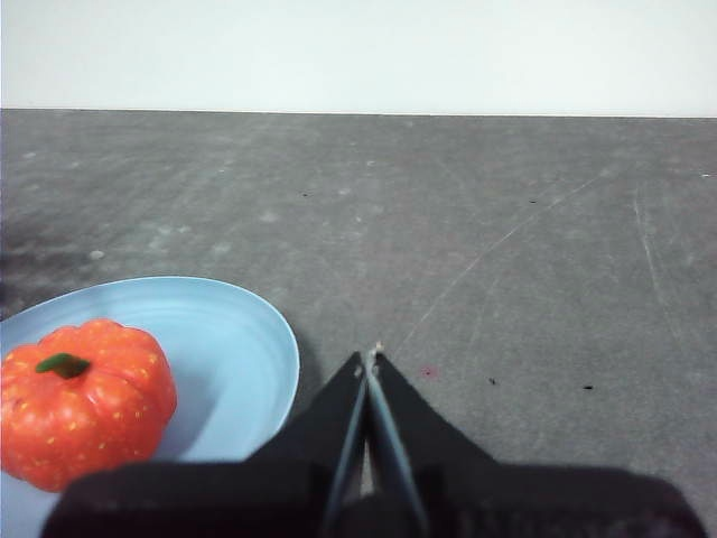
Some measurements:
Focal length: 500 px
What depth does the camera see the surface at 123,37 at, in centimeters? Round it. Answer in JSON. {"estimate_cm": 74}
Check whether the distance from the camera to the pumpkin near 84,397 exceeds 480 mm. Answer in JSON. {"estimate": false}
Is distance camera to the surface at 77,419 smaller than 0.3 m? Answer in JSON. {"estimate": true}
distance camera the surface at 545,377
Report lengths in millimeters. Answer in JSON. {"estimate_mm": 295}
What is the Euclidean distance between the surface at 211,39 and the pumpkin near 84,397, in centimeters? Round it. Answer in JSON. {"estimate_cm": 65}
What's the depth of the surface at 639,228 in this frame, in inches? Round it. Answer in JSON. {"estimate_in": 17}
